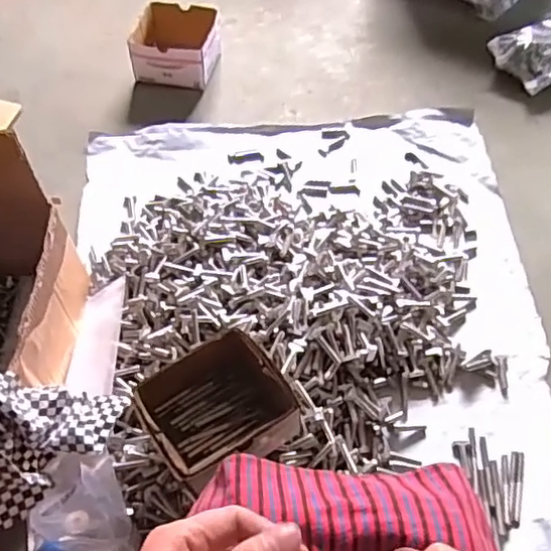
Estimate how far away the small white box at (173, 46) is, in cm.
119.4
